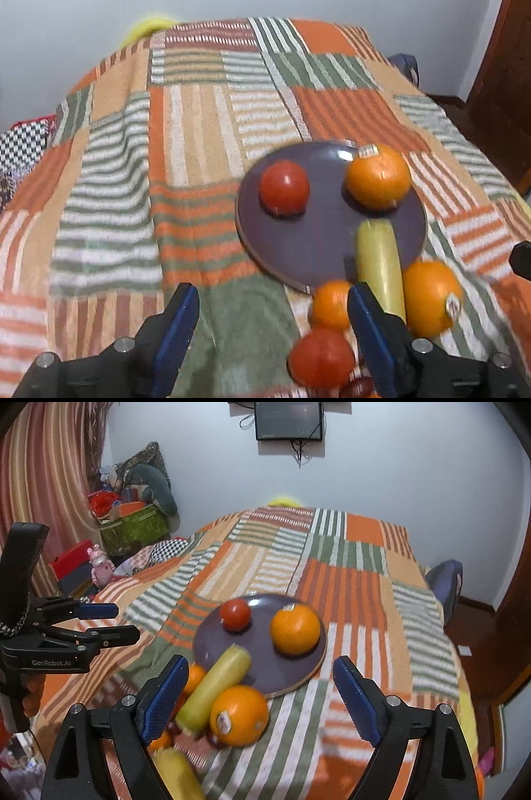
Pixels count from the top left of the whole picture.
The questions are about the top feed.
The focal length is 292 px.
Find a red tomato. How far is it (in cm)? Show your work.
Position in the image: (284, 188)
Opposite edges: (284, 159), (284, 218)
Apparent size = 218 - 159 = 59 px
Actual size ~ 5.5 cm
Distance = focal length * actual size / apparent size = 292 * 5.5 / 59 = 27.2 cm
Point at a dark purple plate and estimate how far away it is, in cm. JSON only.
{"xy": [307, 249], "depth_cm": 26.2}
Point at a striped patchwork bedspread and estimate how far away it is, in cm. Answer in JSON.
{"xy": [189, 173], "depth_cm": 31.3}
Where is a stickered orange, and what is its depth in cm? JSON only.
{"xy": [378, 178], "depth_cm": 26.3}
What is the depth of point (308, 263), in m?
0.251
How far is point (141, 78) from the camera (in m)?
0.374
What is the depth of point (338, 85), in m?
0.464
